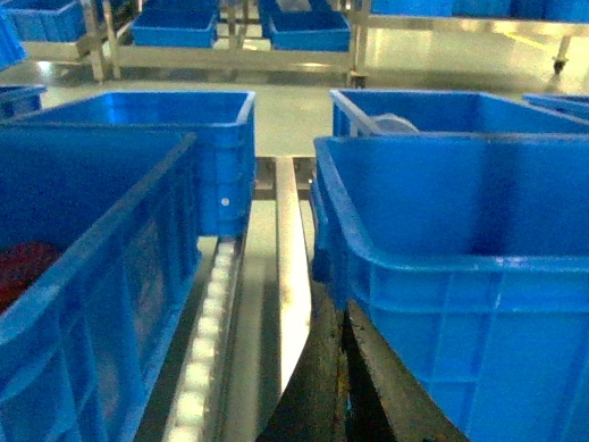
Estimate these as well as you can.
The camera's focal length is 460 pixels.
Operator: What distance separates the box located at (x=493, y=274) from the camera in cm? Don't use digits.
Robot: Twenty-four centimetres
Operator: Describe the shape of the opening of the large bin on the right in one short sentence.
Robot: The opening is roughly rectangular with rounded corners.
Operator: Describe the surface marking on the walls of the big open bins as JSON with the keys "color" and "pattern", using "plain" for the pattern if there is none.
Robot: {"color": "blue", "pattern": "plain"}
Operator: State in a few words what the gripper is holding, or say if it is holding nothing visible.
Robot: Nothing visible
